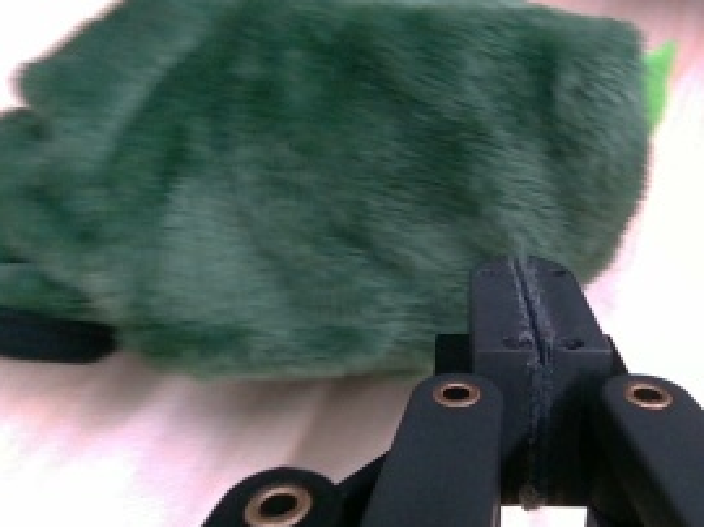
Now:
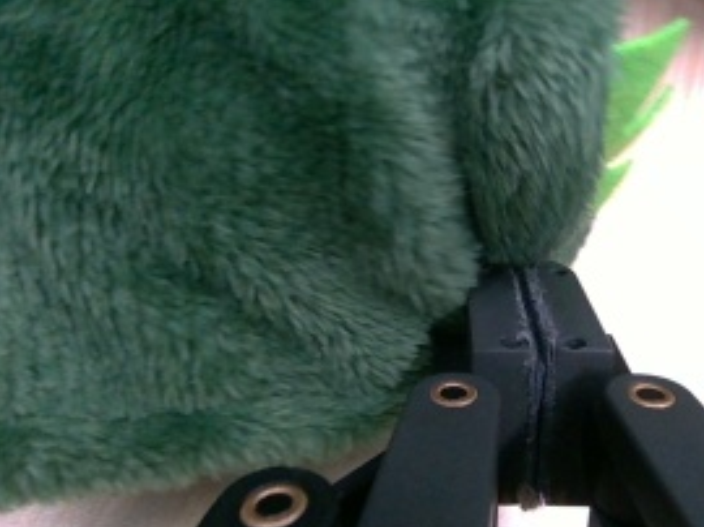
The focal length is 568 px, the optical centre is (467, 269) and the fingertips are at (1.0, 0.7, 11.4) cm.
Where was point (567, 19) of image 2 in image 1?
[608, 62]
